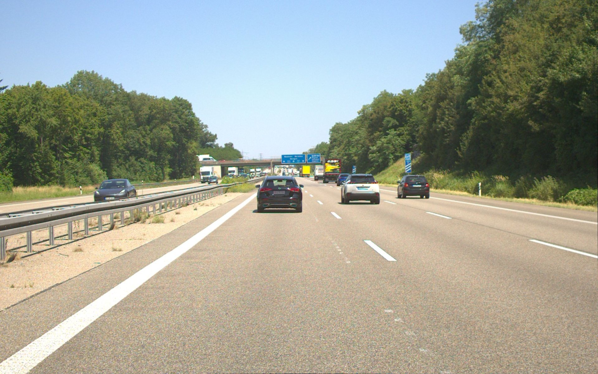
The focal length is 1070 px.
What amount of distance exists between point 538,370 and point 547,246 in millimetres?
15192

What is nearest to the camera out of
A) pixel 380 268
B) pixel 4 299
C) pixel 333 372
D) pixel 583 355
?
pixel 333 372

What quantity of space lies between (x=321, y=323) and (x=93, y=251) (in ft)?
36.9

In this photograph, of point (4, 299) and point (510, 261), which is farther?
point (510, 261)

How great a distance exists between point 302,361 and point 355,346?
980mm

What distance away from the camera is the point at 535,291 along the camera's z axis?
14381 mm

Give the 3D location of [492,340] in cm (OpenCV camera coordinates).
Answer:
(184, 147, 1004)

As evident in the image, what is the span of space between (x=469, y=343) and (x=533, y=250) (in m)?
12.7

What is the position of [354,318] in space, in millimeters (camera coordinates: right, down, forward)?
(621, 1456, 11553)

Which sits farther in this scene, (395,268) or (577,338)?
(395,268)

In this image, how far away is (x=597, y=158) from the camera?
61310 millimetres

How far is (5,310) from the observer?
39.8 ft

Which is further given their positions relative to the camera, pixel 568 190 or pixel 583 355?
pixel 568 190

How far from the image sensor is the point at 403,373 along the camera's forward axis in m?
8.44

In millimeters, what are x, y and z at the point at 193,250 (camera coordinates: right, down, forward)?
(-2138, 1379, 22122)

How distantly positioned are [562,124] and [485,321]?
60438 millimetres

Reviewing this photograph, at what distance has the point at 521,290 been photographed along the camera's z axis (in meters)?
14.4

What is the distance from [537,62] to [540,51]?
169 cm

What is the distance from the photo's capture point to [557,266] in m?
18.2

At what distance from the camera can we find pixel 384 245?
23.5m

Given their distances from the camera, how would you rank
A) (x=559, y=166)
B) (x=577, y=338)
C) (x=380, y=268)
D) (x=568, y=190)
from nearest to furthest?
(x=577, y=338) → (x=380, y=268) → (x=568, y=190) → (x=559, y=166)

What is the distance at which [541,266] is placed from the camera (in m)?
18.3

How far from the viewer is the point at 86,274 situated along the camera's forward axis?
1662 cm
